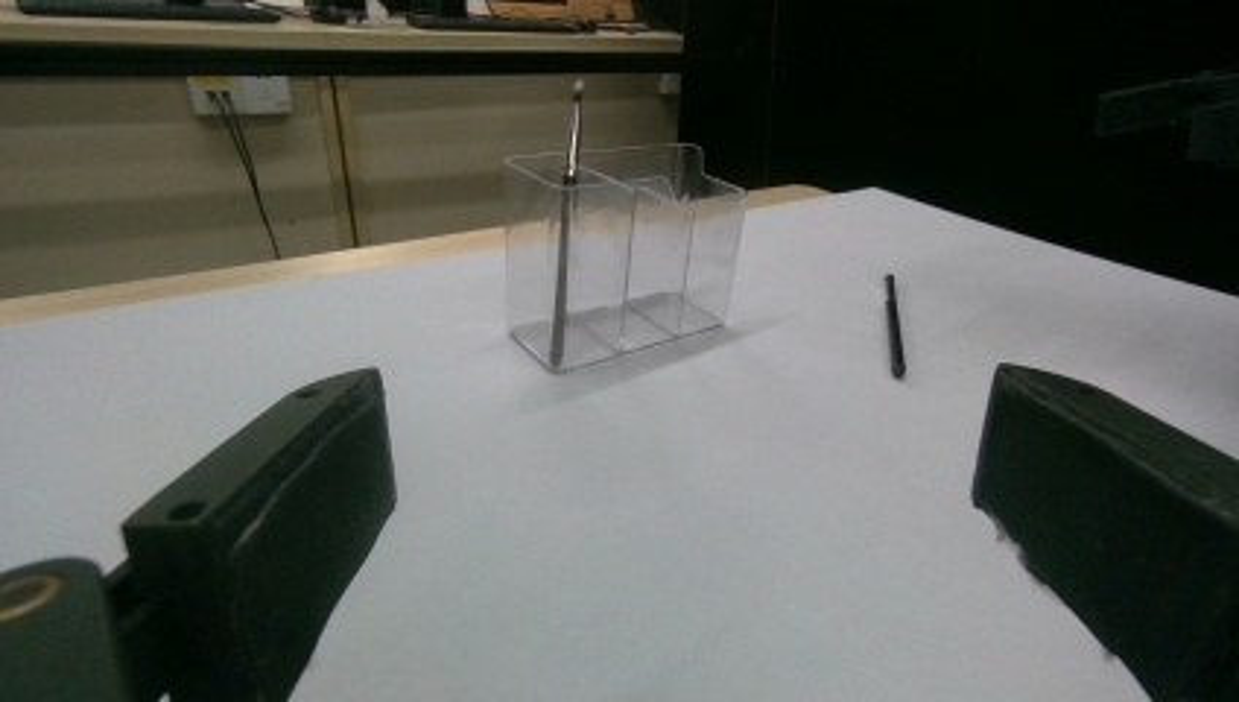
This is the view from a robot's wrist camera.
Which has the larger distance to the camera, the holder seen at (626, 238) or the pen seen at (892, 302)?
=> the pen
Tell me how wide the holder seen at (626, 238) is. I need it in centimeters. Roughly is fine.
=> 13 centimeters
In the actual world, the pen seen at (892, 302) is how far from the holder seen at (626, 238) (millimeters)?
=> 224 millimeters
